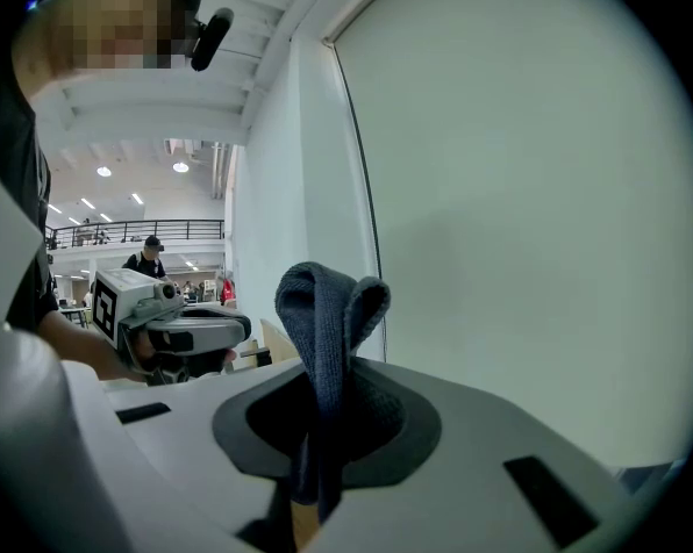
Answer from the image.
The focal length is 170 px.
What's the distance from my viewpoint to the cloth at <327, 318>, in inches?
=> About 3.4 in.
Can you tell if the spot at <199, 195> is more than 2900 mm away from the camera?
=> Yes.
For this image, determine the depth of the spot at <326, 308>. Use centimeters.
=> About 8.7 cm.
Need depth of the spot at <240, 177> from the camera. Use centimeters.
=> About 171.8 cm.
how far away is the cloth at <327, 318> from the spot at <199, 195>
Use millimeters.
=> About 9273 mm.
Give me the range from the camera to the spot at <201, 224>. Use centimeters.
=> About 591.4 cm.
